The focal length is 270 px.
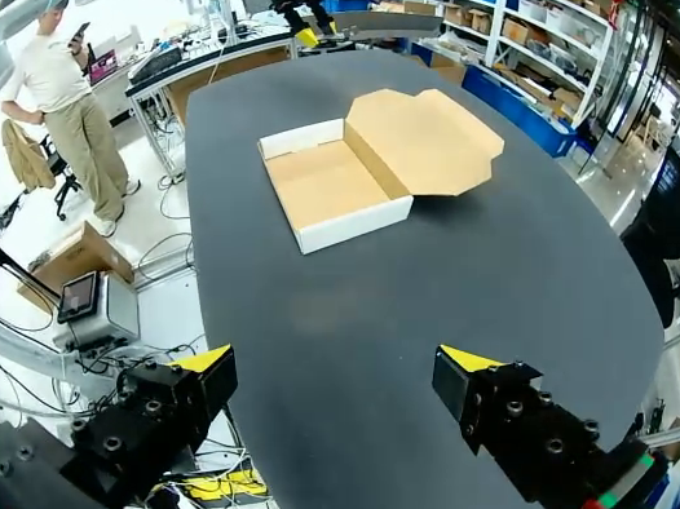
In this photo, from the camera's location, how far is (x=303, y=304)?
10.87 inches

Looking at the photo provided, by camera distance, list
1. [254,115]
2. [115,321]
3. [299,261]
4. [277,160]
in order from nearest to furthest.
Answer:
[299,261] < [277,160] < [254,115] < [115,321]

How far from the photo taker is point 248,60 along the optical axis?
120.3cm

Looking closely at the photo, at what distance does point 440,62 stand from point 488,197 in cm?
216.0

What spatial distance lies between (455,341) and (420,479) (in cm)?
14.5

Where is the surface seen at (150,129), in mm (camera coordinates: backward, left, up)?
(-1131, 1055, 701)

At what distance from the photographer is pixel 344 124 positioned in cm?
39.4

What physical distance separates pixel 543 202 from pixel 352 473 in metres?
0.471

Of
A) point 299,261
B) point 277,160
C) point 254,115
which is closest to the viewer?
point 299,261

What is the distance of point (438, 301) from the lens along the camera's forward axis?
275mm

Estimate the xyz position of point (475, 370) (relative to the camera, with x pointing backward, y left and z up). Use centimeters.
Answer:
(-7.9, -4.7, -4.0)

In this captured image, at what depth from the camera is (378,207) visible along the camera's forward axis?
0.299m

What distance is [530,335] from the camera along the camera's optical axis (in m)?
0.247

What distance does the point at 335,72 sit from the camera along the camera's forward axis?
613mm

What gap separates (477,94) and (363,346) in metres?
2.782

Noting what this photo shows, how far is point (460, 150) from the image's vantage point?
320 millimetres

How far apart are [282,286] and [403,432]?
19.4 centimetres

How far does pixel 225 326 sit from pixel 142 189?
1.855 meters

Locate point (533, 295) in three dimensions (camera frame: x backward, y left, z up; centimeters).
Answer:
(-27.3, -24.0, -5.0)

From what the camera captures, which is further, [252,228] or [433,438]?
[252,228]

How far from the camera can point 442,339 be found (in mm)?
253

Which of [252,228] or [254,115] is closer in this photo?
[252,228]
